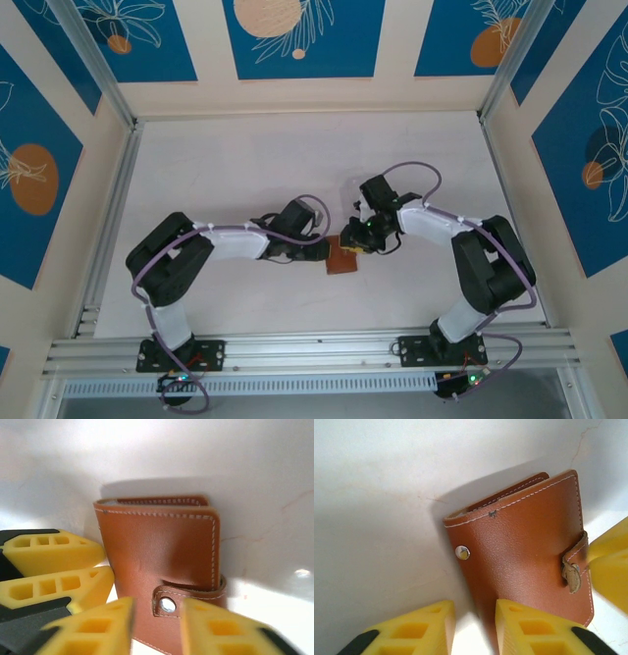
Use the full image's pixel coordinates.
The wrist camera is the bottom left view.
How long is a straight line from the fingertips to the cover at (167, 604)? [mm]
Roughly 12 millimetres.
